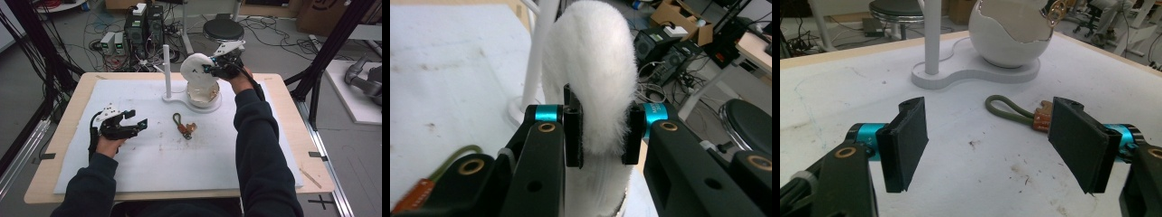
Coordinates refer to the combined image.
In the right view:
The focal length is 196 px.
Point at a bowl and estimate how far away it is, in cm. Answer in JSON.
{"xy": [1010, 36], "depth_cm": 27.1}
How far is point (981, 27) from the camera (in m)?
0.28
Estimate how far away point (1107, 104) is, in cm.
31.6
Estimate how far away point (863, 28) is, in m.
2.04
